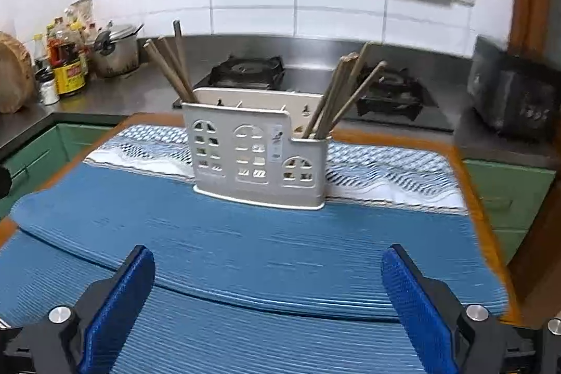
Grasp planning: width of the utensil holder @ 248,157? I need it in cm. 18.3 cm
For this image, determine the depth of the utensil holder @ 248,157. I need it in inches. 16.1 in
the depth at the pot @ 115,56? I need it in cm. 108.2 cm
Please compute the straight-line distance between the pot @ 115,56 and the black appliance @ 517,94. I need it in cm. 131.7 cm
